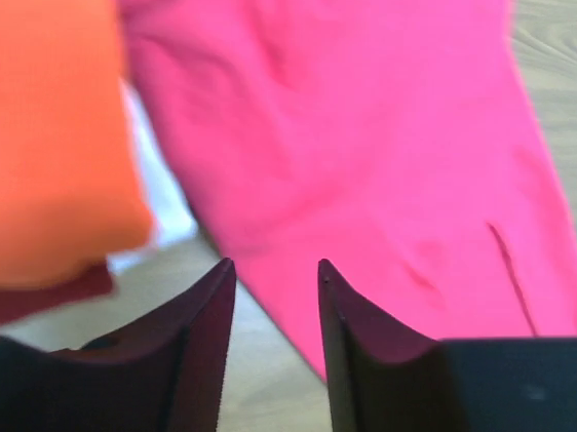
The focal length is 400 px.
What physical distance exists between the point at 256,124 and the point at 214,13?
5.8 cm

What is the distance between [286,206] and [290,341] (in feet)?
0.286

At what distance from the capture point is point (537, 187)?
1.177ft

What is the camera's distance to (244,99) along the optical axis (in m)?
0.213

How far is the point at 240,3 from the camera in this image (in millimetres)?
204

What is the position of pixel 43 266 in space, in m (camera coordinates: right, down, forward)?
(-0.063, 0.013, 0.103)

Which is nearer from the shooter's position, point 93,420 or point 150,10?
point 93,420

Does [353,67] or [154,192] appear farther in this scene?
[353,67]

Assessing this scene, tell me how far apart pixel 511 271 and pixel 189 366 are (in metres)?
0.367

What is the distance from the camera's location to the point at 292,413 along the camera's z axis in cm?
26.6

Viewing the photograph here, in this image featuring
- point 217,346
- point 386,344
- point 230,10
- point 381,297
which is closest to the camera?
point 386,344

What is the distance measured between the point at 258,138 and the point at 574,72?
319 mm

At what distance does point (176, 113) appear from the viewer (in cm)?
19.7

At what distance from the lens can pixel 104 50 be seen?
0.363ft

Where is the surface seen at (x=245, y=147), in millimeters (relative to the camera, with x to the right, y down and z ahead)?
(-23, -37, 219)

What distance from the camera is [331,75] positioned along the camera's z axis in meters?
0.237

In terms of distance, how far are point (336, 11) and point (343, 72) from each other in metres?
0.034

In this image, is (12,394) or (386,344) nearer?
(12,394)

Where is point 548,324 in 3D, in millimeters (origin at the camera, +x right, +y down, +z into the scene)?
(268, 112, 407)

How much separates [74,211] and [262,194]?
0.132 meters

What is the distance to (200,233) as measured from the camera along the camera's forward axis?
0.215 m

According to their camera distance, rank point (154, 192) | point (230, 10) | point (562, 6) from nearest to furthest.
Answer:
point (154, 192)
point (230, 10)
point (562, 6)

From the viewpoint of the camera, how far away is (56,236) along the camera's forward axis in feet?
0.335
